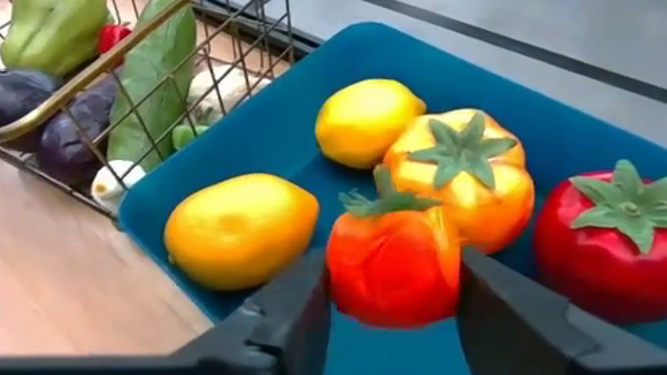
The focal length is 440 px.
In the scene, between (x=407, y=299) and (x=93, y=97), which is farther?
(x=93, y=97)

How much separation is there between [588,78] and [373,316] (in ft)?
5.560

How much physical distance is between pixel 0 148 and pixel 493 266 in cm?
34.0

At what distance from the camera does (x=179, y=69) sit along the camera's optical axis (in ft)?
0.957

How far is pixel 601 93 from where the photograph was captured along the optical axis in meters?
1.433

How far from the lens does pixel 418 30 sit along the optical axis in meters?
1.749

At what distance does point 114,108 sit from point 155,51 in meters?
0.044

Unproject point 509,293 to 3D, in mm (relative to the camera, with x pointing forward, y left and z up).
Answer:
(78, -32, -19)

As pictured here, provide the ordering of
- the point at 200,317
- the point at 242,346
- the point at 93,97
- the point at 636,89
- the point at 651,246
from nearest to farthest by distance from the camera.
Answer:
1. the point at 242,346
2. the point at 651,246
3. the point at 200,317
4. the point at 93,97
5. the point at 636,89

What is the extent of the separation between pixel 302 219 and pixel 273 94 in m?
0.078

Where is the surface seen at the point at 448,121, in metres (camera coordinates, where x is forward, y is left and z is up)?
(0.221, -0.059, 0.033)

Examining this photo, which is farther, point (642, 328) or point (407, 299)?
point (642, 328)

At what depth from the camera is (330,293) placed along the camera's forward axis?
96 millimetres

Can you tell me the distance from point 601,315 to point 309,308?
170 mm

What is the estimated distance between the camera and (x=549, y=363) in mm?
63

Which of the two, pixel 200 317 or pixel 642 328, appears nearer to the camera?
pixel 642 328

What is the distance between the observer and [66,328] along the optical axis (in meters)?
0.246

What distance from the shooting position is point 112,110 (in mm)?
278

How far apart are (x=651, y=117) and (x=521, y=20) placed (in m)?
0.632

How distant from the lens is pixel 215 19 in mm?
407

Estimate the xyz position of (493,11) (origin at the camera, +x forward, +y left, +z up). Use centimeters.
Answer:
(177.8, -65.5, 71.9)

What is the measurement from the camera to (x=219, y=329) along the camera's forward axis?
0.067m

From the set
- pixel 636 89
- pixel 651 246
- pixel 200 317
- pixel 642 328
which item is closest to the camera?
pixel 651 246
